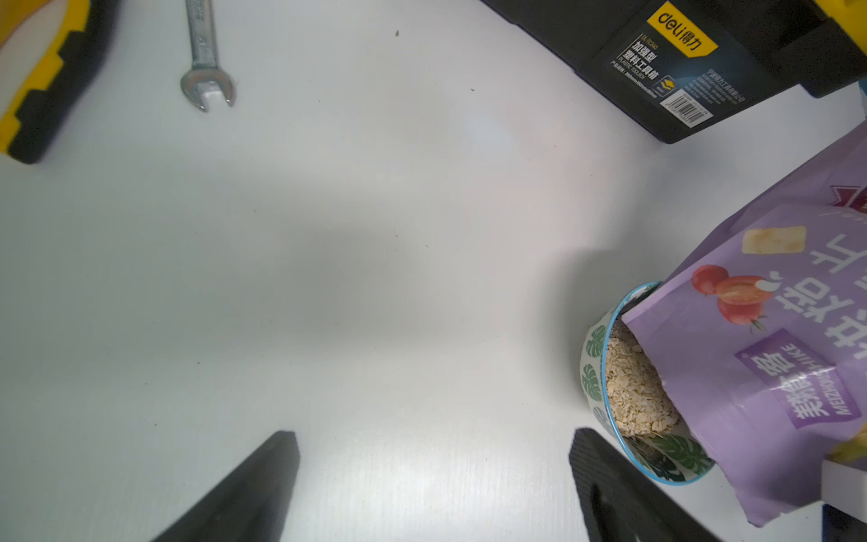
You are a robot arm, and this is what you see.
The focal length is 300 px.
(1) Where's the steel wrench at (207,70) relative to you, gripper frame, all three ways? [millimetres]
Solution: left 137 millimetres; up 106 millimetres; forward 153 millimetres
(2) Where's the yellow-and-black toolbox at (680,61) relative to you, gripper frame, all three ways? [millimetres]
Solution: right 200 millimetres; up 118 millimetres; forward 227 millimetres
(3) Looking at the gripper, is the bowl at (592,371) off to its left or its right?
Solution: right
(4) For this image, determine the depth of the bowl at (592,371). [millimetres]
Solution: roughly 205 millimetres
